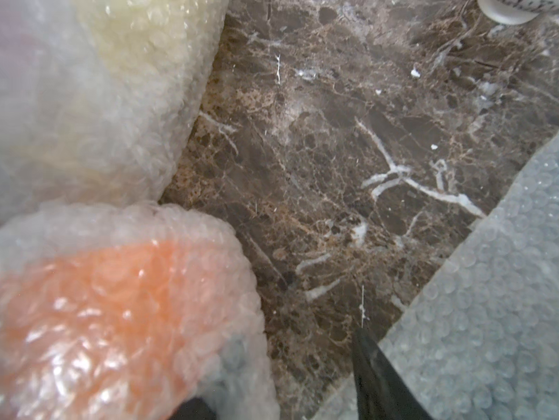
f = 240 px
For the spot at pixel column 483, row 348 and the spot at pixel column 244, row 145, which is farther from the camera? Return JSON.
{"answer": "spot at pixel column 244, row 145"}

I'd like the distance from the camera to the spot at pixel column 226, row 186. Measure in cm. Return JSON.
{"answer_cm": 16.9}

Give me the depth of the spot at pixel column 413, row 31. Measure in cm. Return JSON.
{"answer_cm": 17.6}

What's the camera depth reading for the spot at pixel column 342, row 362 in cm? Return JSON.
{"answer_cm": 13.3}

Which is closer to where the photo was taken from, the spot at pixel column 26, row 88 or the spot at pixel column 399, row 256? Return JSON.
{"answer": "spot at pixel column 26, row 88"}

Quick check: how far is the spot at pixel column 342, row 362 from the spot at pixel column 483, row 348 in cm? Return JSON.
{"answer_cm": 7.8}

In the actual world, the spot at pixel column 26, row 88 is how far from the spot at pixel column 244, row 145 in cm? Return JSON.
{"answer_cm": 10.5}

